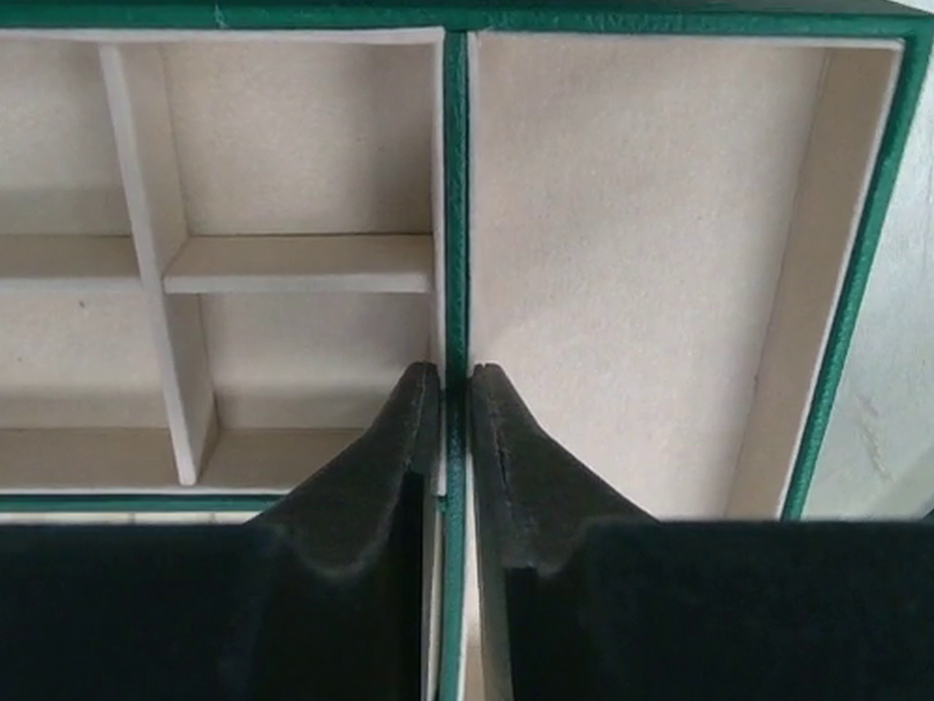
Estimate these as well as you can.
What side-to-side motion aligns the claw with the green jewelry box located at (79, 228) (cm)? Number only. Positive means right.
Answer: -6.6
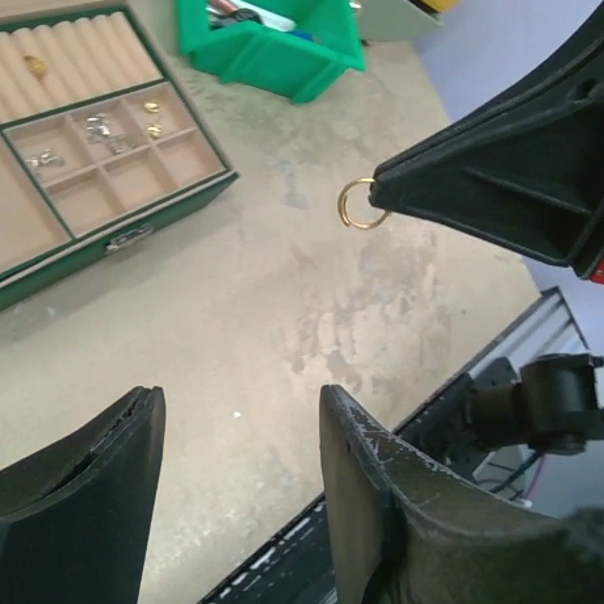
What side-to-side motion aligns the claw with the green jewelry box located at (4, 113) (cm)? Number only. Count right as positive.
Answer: -16.3
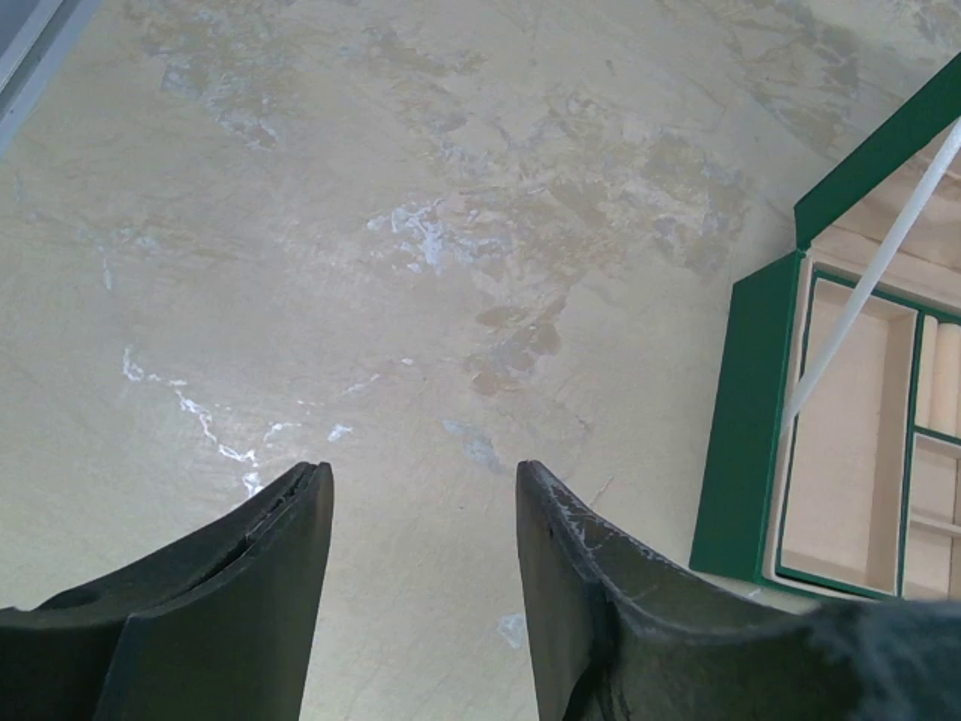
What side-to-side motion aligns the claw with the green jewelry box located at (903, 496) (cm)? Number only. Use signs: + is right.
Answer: 22.8
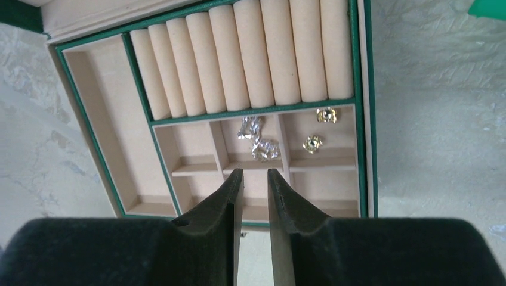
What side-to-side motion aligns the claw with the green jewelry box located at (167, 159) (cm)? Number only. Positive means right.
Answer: -7.0
